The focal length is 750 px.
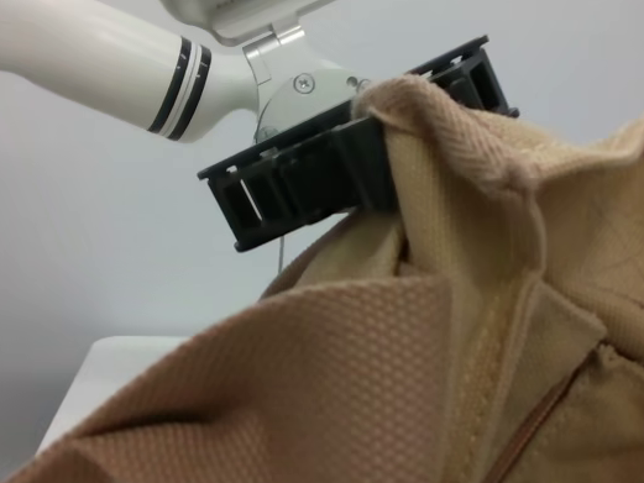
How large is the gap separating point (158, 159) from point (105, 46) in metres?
0.35

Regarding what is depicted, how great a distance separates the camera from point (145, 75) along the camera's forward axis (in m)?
0.40

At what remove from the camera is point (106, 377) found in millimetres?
695

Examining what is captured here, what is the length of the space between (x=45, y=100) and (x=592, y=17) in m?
0.55

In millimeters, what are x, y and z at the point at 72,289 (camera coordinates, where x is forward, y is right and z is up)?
(766, -248, -48)

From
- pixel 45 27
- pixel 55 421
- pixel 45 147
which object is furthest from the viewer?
pixel 45 147

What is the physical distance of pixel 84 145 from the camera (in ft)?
2.40

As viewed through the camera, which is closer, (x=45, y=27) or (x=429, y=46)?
(x=45, y=27)

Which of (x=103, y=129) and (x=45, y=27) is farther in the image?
(x=103, y=129)

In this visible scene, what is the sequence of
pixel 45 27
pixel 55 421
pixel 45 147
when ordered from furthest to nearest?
pixel 45 147 → pixel 55 421 → pixel 45 27

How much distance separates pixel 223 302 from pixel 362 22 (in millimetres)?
318

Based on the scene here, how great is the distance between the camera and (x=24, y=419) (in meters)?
0.80

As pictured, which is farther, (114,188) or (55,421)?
(114,188)

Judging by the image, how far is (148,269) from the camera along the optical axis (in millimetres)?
769

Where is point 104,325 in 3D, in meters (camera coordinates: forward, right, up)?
(0.778, -0.221, -0.086)

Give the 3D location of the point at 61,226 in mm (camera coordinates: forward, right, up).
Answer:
(749, -254, 15)

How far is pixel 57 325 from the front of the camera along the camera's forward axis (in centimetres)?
77.3

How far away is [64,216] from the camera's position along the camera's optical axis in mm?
747

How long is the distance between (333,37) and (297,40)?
0.42 m

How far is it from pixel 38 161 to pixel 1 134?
0.130 ft

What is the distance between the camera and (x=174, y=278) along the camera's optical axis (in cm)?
77.4

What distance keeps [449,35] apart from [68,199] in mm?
411

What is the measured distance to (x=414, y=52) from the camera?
757mm
